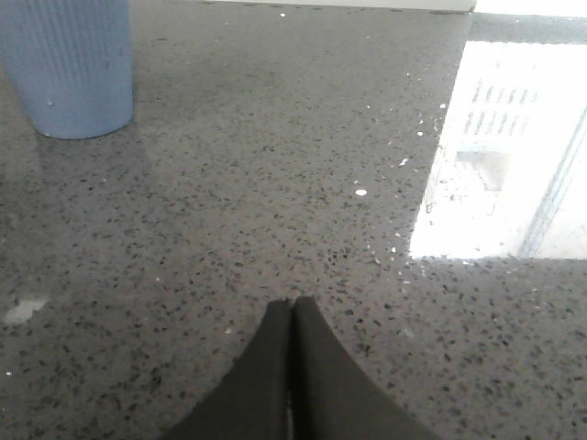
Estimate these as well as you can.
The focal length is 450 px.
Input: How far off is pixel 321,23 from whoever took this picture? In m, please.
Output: Approximately 0.485 metres.
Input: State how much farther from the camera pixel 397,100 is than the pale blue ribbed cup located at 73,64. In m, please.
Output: Approximately 0.099 metres.
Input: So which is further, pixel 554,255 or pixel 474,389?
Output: Pixel 554,255.
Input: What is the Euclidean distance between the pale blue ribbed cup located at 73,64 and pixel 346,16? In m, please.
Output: Approximately 0.358 metres.
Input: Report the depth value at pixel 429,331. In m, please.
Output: Approximately 0.160 metres.
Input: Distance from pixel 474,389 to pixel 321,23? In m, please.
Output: Approximately 0.429 metres.
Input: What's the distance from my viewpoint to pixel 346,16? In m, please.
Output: Approximately 0.511 metres.
